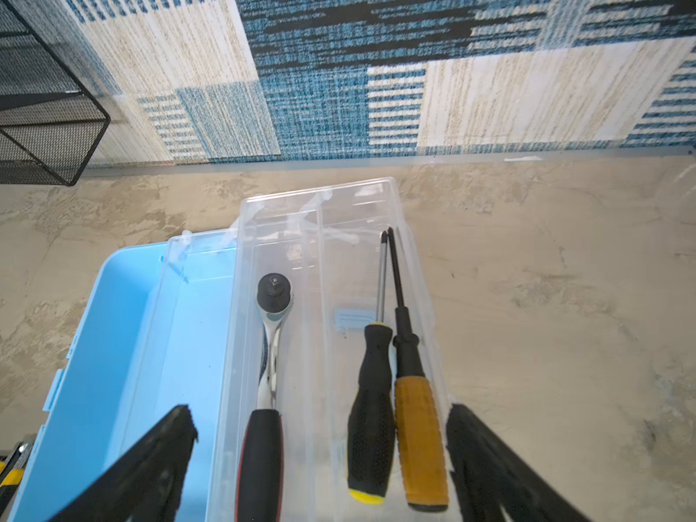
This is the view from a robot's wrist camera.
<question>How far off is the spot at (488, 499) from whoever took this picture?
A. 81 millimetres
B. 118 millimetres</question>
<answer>A</answer>
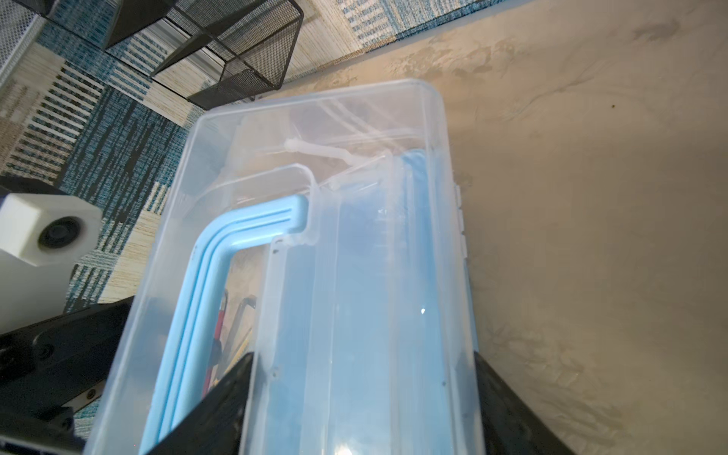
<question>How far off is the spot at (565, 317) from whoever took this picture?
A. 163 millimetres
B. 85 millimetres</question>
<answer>A</answer>
